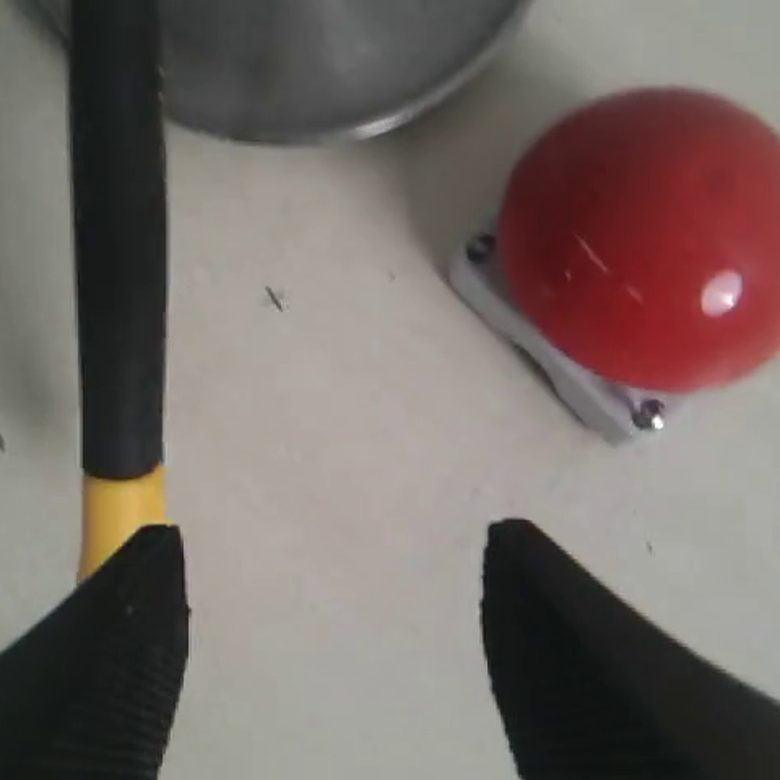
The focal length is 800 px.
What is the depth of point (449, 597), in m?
0.256
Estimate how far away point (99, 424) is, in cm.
19.1
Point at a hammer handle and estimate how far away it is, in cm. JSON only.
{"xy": [119, 242], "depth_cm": 18.2}
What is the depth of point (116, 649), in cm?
8.6
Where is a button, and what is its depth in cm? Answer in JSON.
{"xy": [660, 241], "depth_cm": 21.1}
